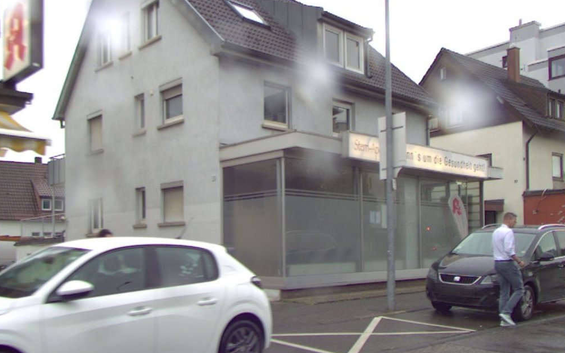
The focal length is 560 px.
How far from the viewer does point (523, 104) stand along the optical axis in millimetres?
26975

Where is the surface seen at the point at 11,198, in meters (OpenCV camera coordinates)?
(-20.64, 1.57, 40.93)

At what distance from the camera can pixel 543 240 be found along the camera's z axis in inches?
473

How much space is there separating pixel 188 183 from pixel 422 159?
243 inches

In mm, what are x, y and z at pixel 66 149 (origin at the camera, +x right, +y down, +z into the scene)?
(-7967, -986, 20201)

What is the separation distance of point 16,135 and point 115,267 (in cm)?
196

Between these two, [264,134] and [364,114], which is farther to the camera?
[364,114]

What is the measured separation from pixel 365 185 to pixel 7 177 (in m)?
34.9

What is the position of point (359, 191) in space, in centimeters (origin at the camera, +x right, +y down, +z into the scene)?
(191, 38, 1440)

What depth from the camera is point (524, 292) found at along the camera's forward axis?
9.81 m

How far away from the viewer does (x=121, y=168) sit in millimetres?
17308

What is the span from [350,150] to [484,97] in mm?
17297

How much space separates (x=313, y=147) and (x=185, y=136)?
391cm

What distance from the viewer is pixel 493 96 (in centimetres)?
2784

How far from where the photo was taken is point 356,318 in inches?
382

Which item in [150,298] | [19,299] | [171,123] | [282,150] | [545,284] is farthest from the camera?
[171,123]

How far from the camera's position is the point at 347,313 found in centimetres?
1014

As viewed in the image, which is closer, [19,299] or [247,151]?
[19,299]

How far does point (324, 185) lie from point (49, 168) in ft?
36.6

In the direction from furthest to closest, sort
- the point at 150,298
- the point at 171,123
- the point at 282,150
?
1. the point at 171,123
2. the point at 282,150
3. the point at 150,298

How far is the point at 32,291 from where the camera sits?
172 inches

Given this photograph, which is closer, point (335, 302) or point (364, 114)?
point (335, 302)

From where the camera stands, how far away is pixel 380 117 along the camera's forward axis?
1191cm
